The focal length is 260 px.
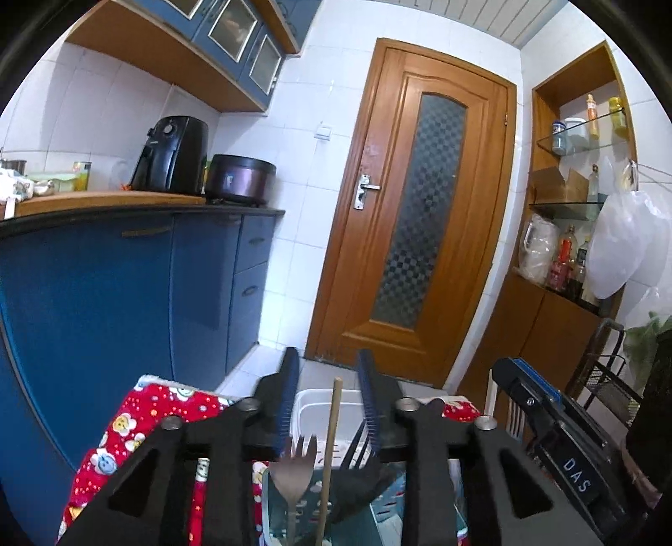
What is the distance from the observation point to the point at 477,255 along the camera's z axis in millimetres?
1194

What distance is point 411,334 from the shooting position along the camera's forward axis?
135.2 cm

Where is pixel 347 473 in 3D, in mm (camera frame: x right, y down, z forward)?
(10, 108, 123)

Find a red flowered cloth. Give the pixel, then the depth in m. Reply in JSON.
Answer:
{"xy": [139, 424], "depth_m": 0.219}

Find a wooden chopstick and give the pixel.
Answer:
(330, 454)

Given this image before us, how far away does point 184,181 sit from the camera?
702mm

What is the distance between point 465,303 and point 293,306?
0.941 meters

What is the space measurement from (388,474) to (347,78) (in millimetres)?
1530

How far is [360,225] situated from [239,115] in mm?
934

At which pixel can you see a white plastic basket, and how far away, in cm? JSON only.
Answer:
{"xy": [311, 405], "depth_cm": 26.8}

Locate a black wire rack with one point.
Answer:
[609, 378]

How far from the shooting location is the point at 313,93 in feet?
3.566

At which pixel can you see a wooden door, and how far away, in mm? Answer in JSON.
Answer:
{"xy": [416, 210], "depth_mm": 1195}

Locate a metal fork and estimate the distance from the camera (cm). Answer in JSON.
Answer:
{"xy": [294, 466], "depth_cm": 11.6}

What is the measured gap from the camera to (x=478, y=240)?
3.854 ft

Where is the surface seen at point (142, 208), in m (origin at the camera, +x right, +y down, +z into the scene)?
(-0.376, -0.159, 0.401)

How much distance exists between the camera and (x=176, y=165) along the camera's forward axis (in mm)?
637

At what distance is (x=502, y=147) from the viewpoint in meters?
1.019

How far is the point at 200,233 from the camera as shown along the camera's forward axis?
665 millimetres

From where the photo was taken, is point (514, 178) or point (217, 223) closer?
point (217, 223)

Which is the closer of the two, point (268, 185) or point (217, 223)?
point (217, 223)

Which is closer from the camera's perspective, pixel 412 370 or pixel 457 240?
pixel 457 240

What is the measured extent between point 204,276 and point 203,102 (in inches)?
38.86
